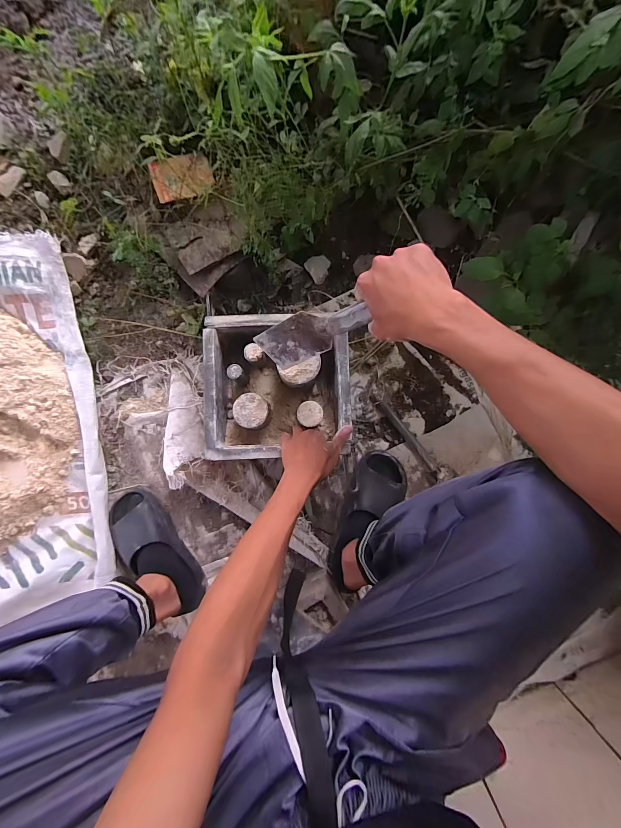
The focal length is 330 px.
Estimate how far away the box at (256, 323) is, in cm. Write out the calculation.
Edges: (203, 387), (349, 387)
Physical size ≈ 26.4 cm
Size in pixels = 349 - 203 = 146 px
Depth = focal length · physical size / size in pixels = 330 · 26.4 / 146 = 59.7 cm
